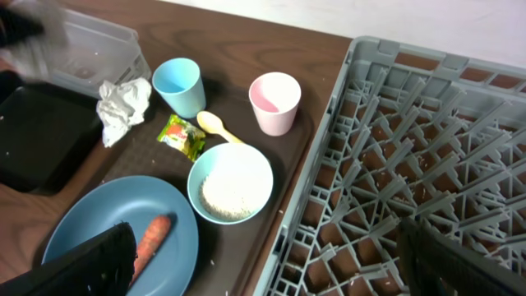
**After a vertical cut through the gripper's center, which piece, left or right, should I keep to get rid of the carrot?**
right

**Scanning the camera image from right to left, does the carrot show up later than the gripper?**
yes

